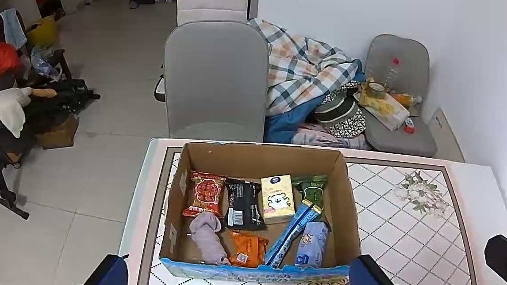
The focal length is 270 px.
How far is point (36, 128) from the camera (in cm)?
147.3
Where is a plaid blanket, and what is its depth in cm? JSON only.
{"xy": [301, 66], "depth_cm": 109.4}
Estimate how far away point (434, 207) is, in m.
0.574
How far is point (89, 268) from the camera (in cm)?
114.9
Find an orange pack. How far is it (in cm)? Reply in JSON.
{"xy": [245, 249], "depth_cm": 47.6}
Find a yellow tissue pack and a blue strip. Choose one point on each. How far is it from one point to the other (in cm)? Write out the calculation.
Yellow tissue pack: at (276, 198), depth ≈ 53.1 cm
Blue strip: at (289, 232), depth ≈ 48.8 cm
Difference in the image plane ≈ 6.4 cm
Depth difference = 53.1 − 48.8 = 4.3 cm
Straight-line distance = √(difference in the image plane² + depth difference²) = √(6.4² + 4.3²) = 7.7 cm
